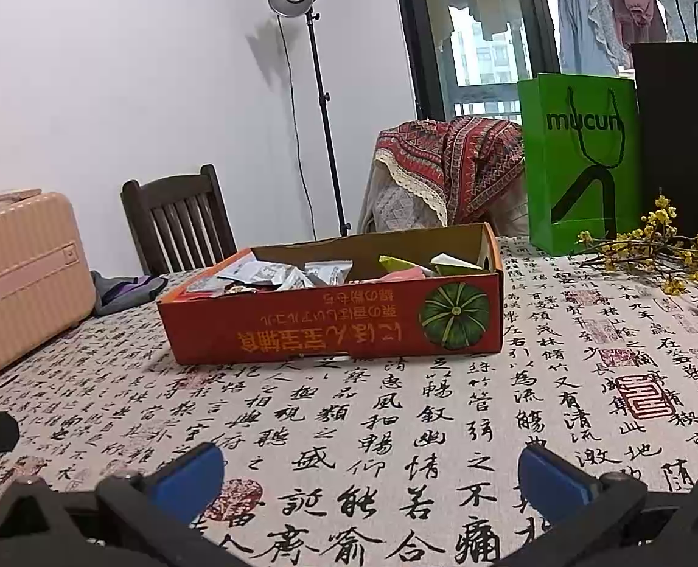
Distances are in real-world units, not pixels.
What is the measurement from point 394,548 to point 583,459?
122 millimetres

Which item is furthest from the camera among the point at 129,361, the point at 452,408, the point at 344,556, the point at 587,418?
the point at 129,361

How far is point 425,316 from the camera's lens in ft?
1.21

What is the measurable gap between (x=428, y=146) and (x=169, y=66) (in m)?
0.84

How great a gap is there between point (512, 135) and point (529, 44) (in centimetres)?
98.8

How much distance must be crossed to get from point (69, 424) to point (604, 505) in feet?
1.45

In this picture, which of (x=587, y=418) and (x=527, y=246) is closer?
(x=587, y=418)

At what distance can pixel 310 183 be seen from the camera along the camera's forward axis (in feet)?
6.42

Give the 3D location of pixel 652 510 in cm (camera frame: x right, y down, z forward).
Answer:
(5.9, 4.3, 6.5)

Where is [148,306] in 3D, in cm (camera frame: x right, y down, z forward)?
(-34.3, 3.2, 72.0)

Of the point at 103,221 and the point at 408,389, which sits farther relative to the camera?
the point at 103,221

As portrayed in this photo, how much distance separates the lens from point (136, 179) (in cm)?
109.0

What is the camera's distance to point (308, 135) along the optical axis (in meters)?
1.90

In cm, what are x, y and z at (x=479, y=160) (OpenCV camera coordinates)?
(35.6, -34.9, 119.2)

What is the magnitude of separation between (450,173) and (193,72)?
0.91m

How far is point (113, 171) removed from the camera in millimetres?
1006

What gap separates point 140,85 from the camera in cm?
109.9

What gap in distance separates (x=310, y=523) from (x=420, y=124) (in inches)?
52.03

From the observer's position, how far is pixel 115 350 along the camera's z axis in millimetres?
538

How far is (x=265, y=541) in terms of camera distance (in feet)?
0.68

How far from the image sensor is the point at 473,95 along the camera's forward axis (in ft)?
7.84

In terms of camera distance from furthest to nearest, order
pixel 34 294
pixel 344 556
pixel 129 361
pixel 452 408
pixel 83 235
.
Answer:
pixel 83 235 → pixel 34 294 → pixel 129 361 → pixel 452 408 → pixel 344 556

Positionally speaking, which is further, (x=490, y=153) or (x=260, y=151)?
(x=260, y=151)
